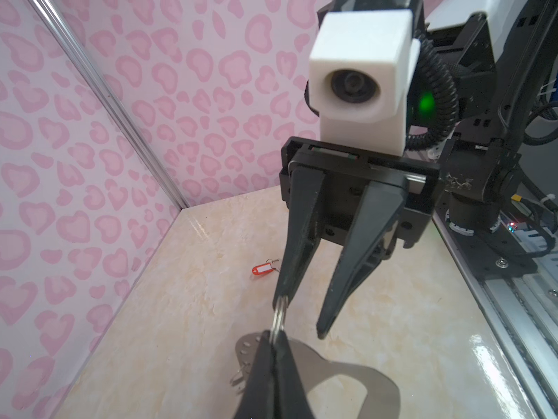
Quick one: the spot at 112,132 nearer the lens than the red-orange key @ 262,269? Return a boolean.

false

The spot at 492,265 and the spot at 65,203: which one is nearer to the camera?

spot at 492,265

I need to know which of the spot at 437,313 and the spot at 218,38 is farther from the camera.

spot at 218,38

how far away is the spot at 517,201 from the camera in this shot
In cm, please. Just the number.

40.7

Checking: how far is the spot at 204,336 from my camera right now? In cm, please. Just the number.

42.8

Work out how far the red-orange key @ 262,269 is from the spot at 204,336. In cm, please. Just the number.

15.6

